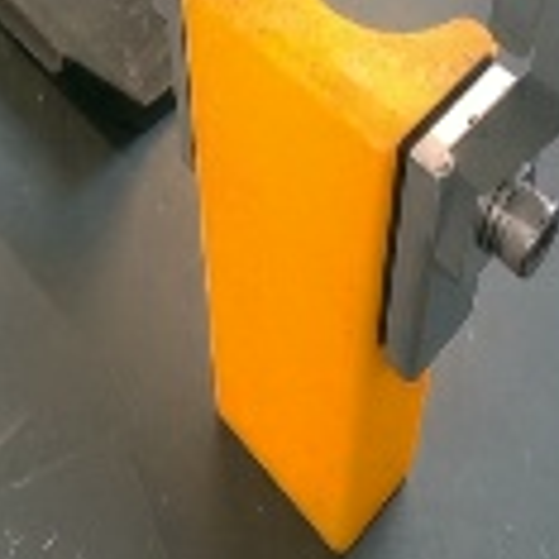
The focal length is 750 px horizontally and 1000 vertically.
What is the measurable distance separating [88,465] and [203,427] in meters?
0.032

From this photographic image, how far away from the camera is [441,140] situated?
110 mm

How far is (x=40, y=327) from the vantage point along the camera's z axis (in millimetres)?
218

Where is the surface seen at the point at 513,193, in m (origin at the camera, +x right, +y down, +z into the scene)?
(0.036, -0.010, 0.114)

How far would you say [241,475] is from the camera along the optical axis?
0.645 ft

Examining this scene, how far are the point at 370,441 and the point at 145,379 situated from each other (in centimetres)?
7.4

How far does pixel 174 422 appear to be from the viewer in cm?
20.4

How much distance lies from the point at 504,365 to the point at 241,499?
8.2 cm

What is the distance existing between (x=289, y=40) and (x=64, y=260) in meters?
0.130

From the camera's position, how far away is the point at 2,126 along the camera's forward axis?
25.9 centimetres

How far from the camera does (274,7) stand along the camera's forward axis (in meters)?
0.128

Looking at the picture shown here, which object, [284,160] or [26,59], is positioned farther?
[26,59]

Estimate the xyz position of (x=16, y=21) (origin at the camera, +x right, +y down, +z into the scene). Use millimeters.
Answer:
(-79, -57, 228)

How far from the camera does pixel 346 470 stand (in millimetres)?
166

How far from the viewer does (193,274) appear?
0.753 feet

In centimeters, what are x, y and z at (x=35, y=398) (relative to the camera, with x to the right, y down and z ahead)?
(-6.8, 2.5, 20.6)

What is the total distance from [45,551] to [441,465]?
10.5 cm

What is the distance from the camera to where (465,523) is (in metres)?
0.191

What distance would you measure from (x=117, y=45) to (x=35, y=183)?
0.166 feet
